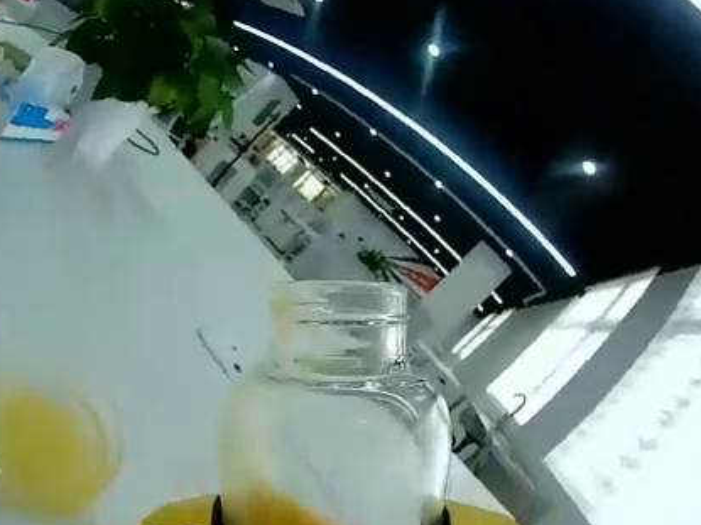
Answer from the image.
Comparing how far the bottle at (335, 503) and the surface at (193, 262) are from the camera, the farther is the surface at (193, 262).
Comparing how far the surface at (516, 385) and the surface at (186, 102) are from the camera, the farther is the surface at (516, 385).
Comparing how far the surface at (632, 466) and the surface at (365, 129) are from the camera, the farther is the surface at (365, 129).
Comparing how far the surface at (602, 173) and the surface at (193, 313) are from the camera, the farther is the surface at (602, 173).
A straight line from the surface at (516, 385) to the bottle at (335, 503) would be 139.3 inches long.
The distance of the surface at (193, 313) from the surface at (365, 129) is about 199.7 inches.
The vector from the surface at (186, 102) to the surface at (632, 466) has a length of 69.8 inches.
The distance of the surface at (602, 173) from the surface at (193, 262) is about 123.4 inches.
